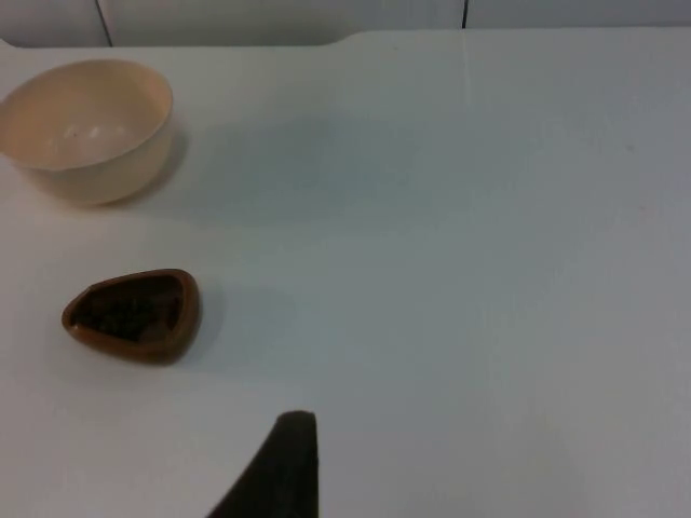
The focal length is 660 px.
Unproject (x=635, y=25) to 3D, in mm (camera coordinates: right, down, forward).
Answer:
(316, -274, 720)

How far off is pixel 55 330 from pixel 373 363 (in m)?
0.232

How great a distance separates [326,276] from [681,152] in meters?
0.335

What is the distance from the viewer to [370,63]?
27.14 inches

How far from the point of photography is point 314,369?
1.481 feet

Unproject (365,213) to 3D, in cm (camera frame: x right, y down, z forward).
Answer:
(1.8, -5.4, 54.8)

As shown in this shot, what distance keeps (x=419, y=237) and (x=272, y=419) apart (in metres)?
0.191

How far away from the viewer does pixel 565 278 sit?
495 mm

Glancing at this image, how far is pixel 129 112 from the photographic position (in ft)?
1.967

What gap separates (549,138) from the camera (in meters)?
0.600

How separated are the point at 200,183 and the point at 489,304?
271mm

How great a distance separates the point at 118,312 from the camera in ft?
1.570

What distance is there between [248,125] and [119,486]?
0.356 meters

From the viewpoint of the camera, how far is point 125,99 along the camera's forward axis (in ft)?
1.947

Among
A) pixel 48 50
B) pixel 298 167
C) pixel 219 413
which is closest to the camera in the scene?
pixel 219 413

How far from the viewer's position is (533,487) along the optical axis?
1.290ft

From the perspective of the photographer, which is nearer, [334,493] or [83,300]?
[334,493]

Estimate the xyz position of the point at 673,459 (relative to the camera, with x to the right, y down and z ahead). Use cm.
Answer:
(19.8, 11.0, 40.1)

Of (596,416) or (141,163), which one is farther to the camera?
(141,163)

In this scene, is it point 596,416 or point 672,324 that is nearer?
point 596,416

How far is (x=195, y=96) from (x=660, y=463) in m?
0.518

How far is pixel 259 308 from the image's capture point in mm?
488

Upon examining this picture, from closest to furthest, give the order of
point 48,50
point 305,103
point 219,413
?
point 219,413 < point 305,103 < point 48,50
